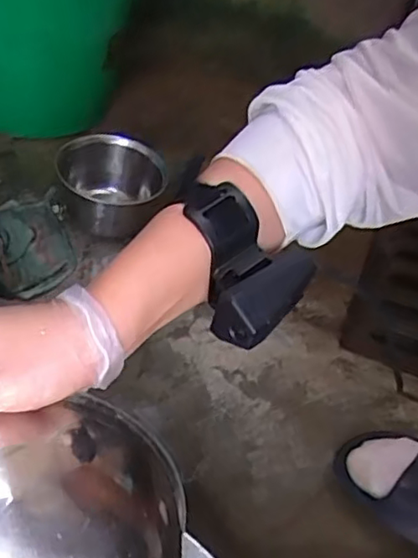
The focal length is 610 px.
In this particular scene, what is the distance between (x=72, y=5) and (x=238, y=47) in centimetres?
40.7

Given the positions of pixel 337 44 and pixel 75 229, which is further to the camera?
pixel 337 44

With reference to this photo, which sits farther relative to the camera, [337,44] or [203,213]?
[337,44]

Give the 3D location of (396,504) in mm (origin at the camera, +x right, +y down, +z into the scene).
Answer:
(172, 213, 587)

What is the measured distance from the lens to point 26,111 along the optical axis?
99.6cm

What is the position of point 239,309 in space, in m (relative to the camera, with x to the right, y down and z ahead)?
(0.015, 0.018, 0.339)

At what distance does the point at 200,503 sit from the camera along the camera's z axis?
0.581 metres

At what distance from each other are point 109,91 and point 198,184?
787 millimetres

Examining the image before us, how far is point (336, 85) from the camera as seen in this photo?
386mm

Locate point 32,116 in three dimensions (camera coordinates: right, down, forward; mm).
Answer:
(-300, -272, 1010)

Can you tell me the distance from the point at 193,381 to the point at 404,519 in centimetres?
24.8

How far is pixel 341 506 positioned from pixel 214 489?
13.2cm

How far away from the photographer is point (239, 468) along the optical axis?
62.2cm

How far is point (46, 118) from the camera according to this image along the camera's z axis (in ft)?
3.396

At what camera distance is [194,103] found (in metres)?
1.090

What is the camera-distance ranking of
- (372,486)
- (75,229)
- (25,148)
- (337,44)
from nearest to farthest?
(372,486)
(75,229)
(25,148)
(337,44)

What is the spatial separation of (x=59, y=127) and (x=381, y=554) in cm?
83.8

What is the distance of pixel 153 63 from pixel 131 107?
0.134 metres

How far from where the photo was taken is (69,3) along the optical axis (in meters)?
0.830

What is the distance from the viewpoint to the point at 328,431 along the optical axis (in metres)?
0.677

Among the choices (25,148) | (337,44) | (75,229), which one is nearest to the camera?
(75,229)

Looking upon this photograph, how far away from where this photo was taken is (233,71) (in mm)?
1133
